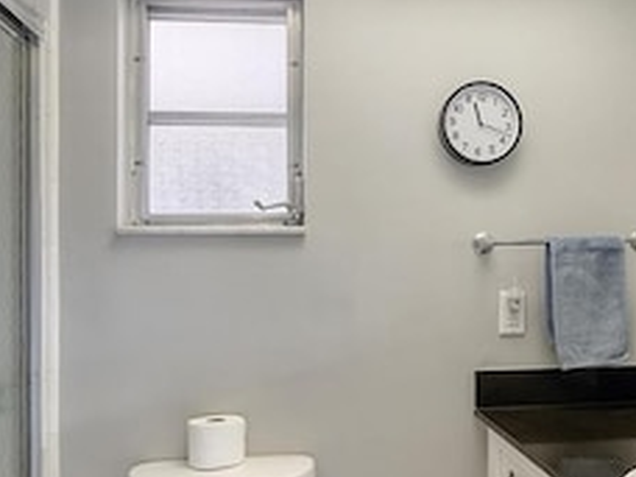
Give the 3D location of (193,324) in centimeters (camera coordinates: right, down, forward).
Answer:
(-32, 24, 181)

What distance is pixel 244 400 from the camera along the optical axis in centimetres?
181

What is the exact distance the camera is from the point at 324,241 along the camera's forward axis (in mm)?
1834

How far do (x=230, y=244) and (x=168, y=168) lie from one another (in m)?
0.30

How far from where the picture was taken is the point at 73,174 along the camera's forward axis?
183cm

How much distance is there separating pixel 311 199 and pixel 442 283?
442 mm

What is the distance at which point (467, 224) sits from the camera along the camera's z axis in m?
1.85

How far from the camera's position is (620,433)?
5.09 ft

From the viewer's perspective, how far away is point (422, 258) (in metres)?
1.84

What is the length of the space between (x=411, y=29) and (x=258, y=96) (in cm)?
48

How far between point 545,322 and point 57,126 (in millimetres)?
1453

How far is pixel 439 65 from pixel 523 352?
0.87m

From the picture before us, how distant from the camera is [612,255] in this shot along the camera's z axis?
1805mm

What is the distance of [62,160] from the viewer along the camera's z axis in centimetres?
182

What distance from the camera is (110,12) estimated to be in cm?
184

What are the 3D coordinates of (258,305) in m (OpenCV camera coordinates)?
(-0.15, 0.19, 1.82)

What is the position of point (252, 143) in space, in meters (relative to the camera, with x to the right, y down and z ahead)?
(-0.17, -0.27, 1.94)

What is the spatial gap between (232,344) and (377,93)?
31.8 inches
